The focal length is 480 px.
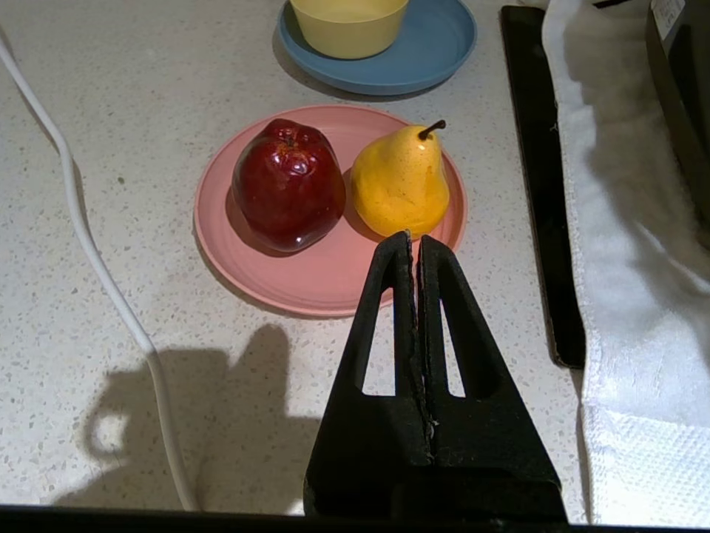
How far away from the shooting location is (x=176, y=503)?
0.852ft

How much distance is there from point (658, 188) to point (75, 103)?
0.507 meters

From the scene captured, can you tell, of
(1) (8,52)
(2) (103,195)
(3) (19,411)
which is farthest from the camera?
(1) (8,52)

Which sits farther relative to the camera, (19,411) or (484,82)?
(484,82)

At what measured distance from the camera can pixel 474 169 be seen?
1.364ft

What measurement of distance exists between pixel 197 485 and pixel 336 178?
19.6 cm

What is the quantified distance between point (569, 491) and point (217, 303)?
24.7 cm

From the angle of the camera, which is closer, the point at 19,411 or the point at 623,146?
the point at 19,411

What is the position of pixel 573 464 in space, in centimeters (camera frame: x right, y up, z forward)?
(13.1, -11.9, 28.3)

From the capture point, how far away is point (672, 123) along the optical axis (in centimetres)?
37.8

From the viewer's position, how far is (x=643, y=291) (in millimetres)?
343

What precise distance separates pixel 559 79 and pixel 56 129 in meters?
0.456

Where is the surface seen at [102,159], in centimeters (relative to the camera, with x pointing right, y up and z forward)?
(-20.4, 8.7, 39.1)

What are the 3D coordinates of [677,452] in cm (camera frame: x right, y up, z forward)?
(19.4, -11.2, 28.2)

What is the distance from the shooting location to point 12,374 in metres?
0.293

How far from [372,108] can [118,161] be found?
21.3cm

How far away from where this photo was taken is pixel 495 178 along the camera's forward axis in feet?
1.346

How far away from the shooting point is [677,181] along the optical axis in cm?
40.2

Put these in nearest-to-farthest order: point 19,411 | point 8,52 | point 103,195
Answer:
point 19,411
point 103,195
point 8,52

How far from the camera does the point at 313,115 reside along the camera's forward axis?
0.410 m

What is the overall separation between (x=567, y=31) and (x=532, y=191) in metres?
0.228

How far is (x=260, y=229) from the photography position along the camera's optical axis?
307 millimetres

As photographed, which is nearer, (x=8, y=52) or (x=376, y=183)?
(x=376, y=183)
